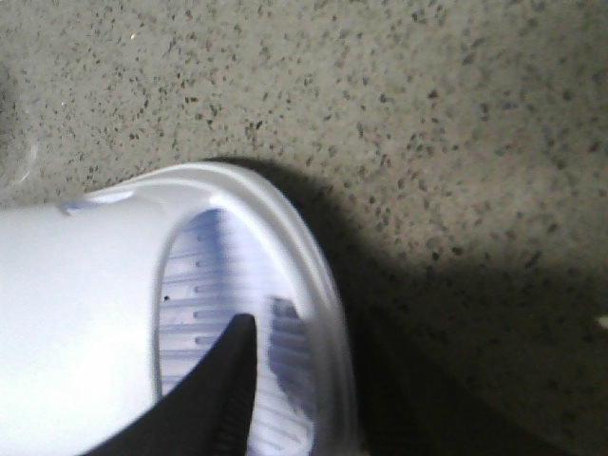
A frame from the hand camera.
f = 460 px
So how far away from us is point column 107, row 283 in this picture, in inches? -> Estimated at 5.1 in.
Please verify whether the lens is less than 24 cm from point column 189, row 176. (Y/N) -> Y.
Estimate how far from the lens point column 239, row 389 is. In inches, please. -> Around 3.5 in.
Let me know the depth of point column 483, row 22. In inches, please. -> About 4.6 in from the camera.
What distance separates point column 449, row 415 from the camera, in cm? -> Roughly 6.9 cm.
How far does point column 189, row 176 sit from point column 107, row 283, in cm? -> The distance is about 3.9 cm.
